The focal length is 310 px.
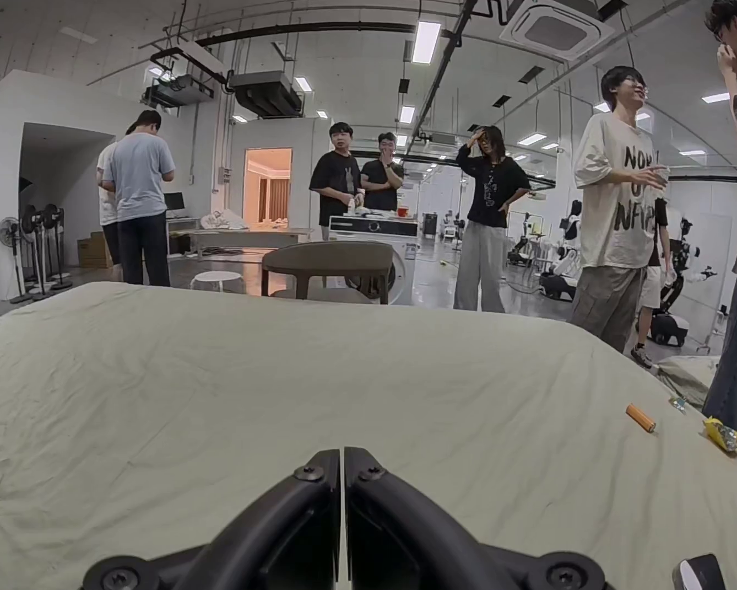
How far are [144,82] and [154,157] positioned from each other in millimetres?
5577

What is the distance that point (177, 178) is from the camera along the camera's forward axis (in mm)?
5692

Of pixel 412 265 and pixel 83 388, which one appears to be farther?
pixel 412 265

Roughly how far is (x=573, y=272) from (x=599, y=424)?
4795mm

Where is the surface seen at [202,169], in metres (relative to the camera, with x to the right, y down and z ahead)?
(-3.535, -2.793, 5.824)

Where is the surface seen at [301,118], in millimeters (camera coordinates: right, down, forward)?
(-1447, -4023, 6295)

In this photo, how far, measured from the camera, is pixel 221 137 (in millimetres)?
5906

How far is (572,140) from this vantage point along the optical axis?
18.315 feet

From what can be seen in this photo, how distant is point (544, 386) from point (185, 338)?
0.767 meters

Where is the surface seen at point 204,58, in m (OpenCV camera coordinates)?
(-2.466, -3.778, 3.561)

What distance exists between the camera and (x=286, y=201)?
6.994m

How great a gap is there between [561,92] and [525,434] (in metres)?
8.144

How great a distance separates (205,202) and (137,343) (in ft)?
21.583

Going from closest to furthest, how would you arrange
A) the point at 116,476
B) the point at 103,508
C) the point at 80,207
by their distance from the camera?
the point at 103,508
the point at 116,476
the point at 80,207

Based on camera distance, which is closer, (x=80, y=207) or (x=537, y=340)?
(x=537, y=340)

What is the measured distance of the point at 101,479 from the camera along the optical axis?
0.225 m

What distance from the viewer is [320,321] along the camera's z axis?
809 mm

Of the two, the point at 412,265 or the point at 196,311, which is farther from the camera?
the point at 412,265

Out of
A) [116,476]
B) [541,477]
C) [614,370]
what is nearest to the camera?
[116,476]

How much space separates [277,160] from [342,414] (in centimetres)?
740.2

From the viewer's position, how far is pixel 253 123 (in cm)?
630.1

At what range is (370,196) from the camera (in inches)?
112.84

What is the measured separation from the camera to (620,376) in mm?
597
